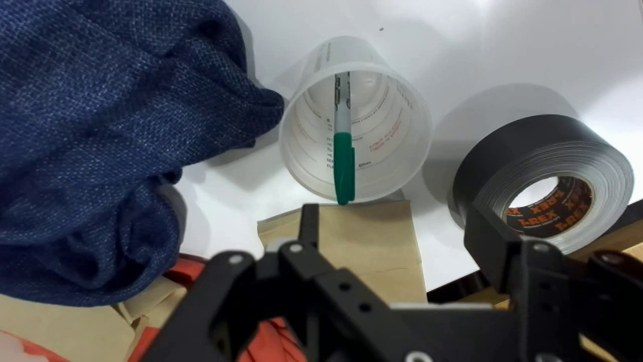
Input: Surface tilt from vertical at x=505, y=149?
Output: 0°
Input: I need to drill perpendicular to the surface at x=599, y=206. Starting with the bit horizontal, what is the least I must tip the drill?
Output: 86°
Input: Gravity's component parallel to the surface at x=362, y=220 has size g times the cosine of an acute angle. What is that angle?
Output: 85°
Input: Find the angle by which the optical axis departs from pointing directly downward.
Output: 36°
